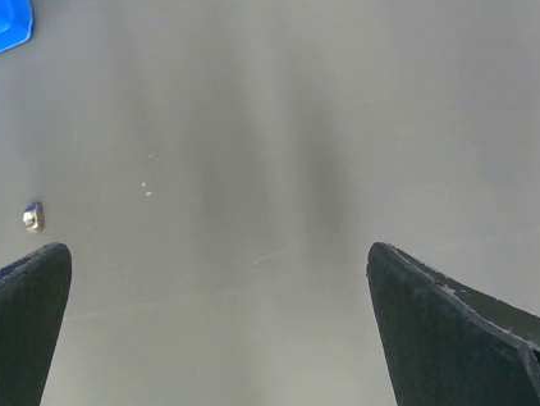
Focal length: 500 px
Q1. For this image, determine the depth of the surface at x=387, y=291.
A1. 5.3 in

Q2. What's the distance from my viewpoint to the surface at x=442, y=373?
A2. 4.0 in

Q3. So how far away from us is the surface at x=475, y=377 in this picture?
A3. 3.5 in

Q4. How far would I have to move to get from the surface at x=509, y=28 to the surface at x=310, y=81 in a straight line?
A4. 3.6 in

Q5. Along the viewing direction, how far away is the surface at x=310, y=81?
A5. 9.4 in

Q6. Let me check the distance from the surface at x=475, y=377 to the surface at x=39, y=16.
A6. 10.2 in

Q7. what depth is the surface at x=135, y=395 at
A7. 10.2 in

